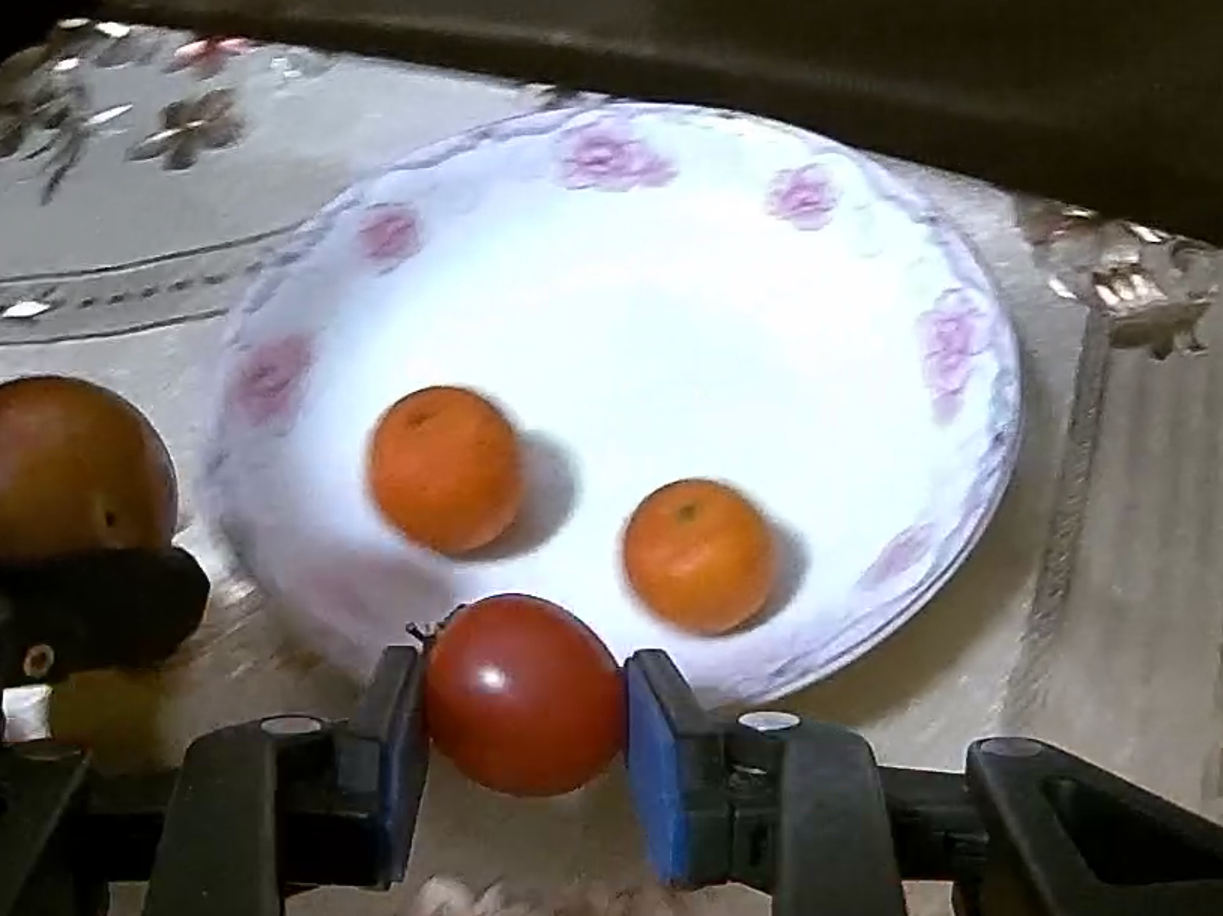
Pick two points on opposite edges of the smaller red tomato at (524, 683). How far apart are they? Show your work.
Real size ≈ 2.5 cm
Edge pixels: (524, 596), (524, 798)
Apparent size = 798 - 596 = 202 px
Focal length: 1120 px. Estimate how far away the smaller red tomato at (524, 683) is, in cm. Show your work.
Distance = focal length * real size / apparent size = 1120 * 2.5 / 202 = 13.9 cm
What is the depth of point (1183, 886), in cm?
6.2
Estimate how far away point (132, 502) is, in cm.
16.2
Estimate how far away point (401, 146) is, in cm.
34.5
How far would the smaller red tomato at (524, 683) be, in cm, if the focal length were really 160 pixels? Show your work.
Distance = focal length * real size / apparent size = 160 * 2.5 / 202 = 2.0 cm
